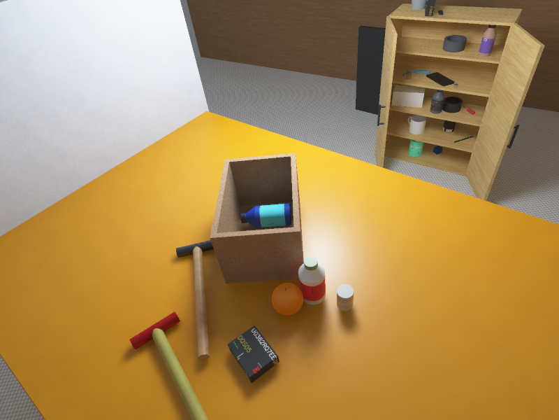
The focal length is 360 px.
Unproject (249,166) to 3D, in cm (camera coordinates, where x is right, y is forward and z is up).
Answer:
(-8.4, 101.7, 12.3)

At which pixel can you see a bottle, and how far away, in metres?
(268, 215), 0.997 metres

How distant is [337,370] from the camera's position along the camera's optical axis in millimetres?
725

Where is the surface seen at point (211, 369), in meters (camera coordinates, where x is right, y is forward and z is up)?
(-0.143, 0.755, -0.333)

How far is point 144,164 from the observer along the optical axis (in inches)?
53.27

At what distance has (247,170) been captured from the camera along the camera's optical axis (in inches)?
40.42

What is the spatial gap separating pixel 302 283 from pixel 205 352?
0.821ft

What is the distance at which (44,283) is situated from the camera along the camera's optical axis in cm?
97.6

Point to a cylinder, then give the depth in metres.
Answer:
(344, 297), 0.787 metres

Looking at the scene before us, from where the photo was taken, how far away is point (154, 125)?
1.438m

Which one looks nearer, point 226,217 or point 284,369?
point 284,369

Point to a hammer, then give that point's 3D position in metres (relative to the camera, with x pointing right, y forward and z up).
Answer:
[171,362], at (-0.224, 0.748, -0.317)

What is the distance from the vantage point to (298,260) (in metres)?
0.850

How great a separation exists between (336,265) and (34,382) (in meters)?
0.723

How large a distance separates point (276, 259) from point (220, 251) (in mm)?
131

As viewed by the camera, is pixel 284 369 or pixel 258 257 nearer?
pixel 284 369

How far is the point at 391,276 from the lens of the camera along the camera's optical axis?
2.872 feet

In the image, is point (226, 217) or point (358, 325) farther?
point (226, 217)

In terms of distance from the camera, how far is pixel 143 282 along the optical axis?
37.14 inches

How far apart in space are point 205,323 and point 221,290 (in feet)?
0.339
